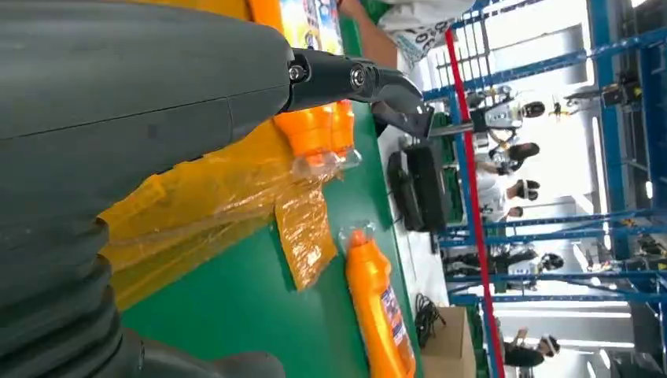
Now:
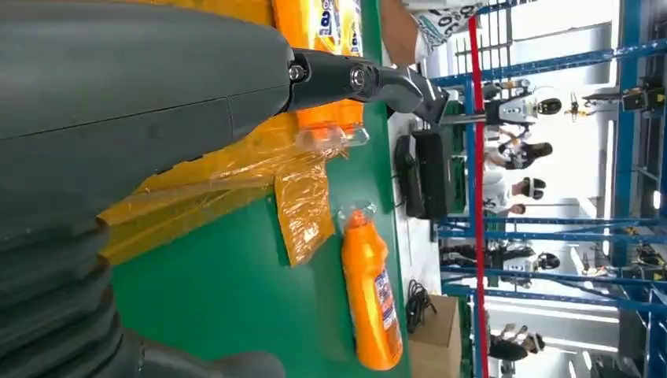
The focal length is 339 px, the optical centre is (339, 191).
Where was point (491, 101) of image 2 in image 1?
[477, 110]
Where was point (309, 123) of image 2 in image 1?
[303, 151]
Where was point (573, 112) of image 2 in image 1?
[557, 112]
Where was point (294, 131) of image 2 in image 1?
[289, 160]
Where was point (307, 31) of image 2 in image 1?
hidden
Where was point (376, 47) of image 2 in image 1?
hidden
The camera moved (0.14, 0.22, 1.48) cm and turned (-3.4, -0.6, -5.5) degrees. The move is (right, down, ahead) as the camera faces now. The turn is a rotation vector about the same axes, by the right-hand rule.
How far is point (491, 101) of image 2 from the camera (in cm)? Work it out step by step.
Same point in image 1: (477, 110)
Lens distortion: small
Without the rotation = (477, 110) rotated by (3.4, 0.6, 5.5) degrees = (492, 102)
Disparity in x = 492 - 491 = 1 px, too small to triangulate
Depth by eye ≈ 343.8 cm
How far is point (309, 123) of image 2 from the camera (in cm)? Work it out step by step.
Same point in image 1: (303, 151)
Lens distortion: small
Without the rotation = (303, 151) rotated by (3.4, 0.6, 5.5) degrees = (311, 127)
Disparity in y = 127 - 123 = 4 px, too small to triangulate
Depth by eye ≈ 41.1 cm
